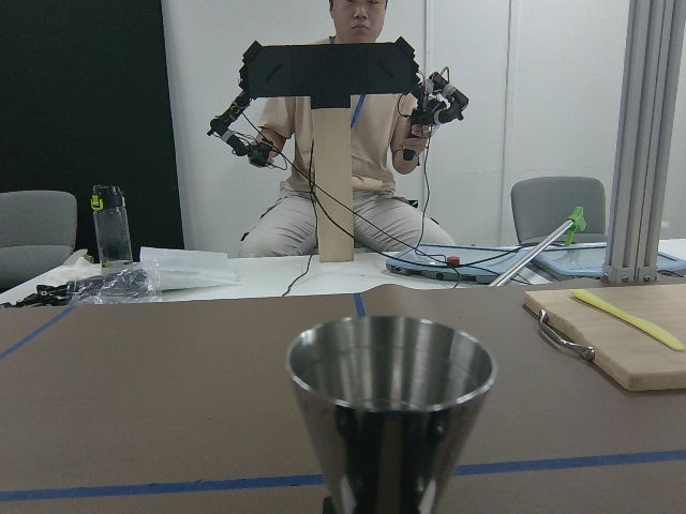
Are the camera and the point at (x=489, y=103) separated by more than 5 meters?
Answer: No.
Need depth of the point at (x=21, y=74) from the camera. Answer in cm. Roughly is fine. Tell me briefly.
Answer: Along the camera's viewing axis, the point at (x=21, y=74) is 224 centimeters out.
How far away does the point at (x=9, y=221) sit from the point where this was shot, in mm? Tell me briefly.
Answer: The z-distance from the camera to the point at (x=9, y=221) is 2205 millimeters.
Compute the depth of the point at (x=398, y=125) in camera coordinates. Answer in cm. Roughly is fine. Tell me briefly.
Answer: The point at (x=398, y=125) sits 174 centimeters from the camera.
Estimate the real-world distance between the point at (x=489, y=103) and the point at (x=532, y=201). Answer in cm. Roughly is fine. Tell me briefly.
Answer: Taking depth into account, the point at (x=489, y=103) and the point at (x=532, y=201) are 75 centimeters apart.
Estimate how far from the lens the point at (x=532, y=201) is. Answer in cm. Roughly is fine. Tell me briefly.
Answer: The depth of the point at (x=532, y=201) is 207 centimeters.
